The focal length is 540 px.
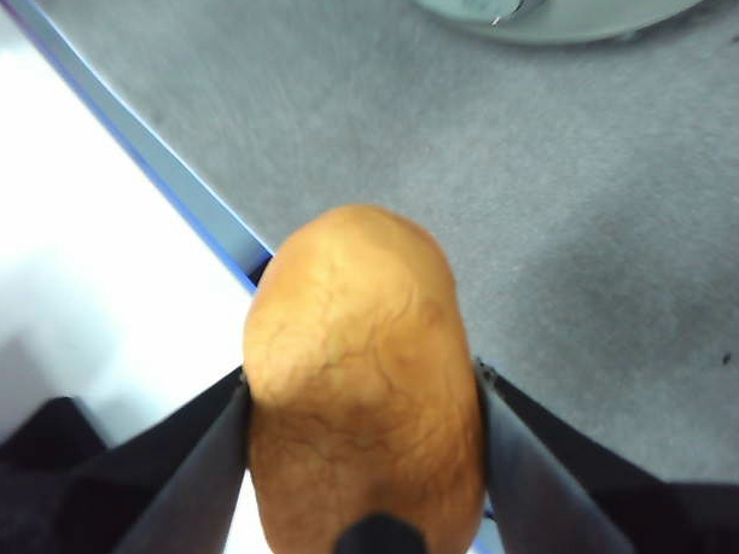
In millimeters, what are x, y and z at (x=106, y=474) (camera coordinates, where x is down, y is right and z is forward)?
(28, -38, 79)

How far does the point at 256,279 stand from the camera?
0.332m

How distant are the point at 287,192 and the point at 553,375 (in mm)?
185

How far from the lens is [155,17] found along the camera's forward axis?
0.356 meters

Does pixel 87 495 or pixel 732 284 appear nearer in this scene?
pixel 87 495

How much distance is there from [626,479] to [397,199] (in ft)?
0.810

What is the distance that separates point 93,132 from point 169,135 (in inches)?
2.25

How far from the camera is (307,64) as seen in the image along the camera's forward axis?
0.333 metres

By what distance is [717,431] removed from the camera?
27.3 cm

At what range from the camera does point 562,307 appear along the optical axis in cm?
29.3

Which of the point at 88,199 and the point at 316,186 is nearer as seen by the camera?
the point at 316,186

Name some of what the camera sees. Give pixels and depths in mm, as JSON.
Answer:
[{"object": "potato", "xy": [361, 388], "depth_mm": 102}]

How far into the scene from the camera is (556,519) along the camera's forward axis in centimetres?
8.9

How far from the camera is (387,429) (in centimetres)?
10.2

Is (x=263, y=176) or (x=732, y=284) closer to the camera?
(x=732, y=284)

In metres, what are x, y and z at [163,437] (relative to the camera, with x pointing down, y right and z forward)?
(0.027, -0.034, 0.091)

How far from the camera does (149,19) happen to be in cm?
35.7

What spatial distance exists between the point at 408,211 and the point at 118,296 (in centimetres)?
19.1
